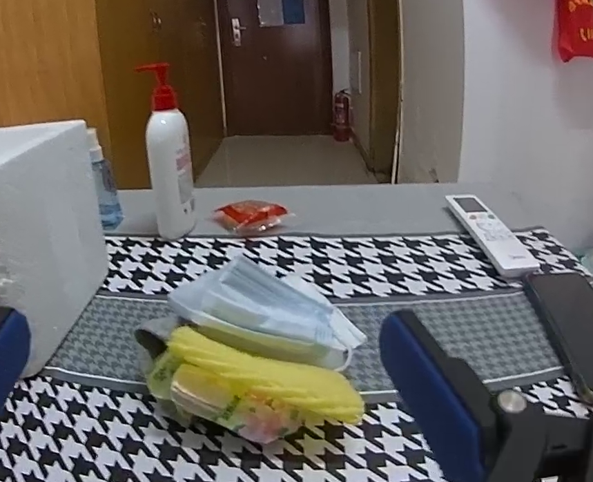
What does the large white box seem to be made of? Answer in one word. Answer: Styrofoam
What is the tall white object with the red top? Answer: It is a pump bottle.
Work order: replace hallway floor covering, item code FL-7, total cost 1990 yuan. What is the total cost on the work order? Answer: 1990 yuan
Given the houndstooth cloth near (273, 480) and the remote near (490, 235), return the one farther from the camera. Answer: remote
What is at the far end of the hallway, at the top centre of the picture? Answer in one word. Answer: Door
